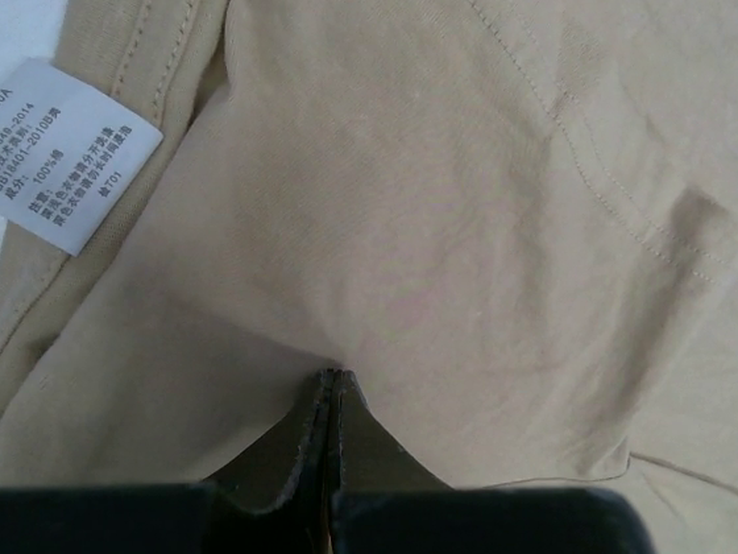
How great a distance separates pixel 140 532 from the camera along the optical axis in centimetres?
3.1

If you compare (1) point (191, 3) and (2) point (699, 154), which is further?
(2) point (699, 154)

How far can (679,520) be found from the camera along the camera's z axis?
0.23m

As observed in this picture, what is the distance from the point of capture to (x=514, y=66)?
14.0 cm

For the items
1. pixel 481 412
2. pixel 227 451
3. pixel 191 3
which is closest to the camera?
pixel 191 3

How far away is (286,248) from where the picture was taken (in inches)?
5.18

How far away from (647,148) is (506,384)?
8.9 centimetres

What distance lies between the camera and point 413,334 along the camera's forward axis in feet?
0.51

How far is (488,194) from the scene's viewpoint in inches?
5.91

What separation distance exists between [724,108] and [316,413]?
166 millimetres

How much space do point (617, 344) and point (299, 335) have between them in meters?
0.12

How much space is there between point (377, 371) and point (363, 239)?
1.61 inches

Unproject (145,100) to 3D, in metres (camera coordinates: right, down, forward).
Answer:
(-0.049, -0.039, 0.113)

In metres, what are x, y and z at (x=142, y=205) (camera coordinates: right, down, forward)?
(-0.053, -0.017, 0.119)

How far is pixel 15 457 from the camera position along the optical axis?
0.12 m

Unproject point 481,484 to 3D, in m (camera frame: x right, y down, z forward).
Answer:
(0.041, 0.075, 0.183)

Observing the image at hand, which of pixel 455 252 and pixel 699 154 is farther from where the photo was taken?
pixel 699 154

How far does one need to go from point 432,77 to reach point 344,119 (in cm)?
2.6

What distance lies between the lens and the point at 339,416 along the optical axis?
107 millimetres

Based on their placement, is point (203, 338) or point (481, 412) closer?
point (203, 338)

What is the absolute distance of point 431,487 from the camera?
0.07 m

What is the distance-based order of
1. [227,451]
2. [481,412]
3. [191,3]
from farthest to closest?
[481,412], [227,451], [191,3]
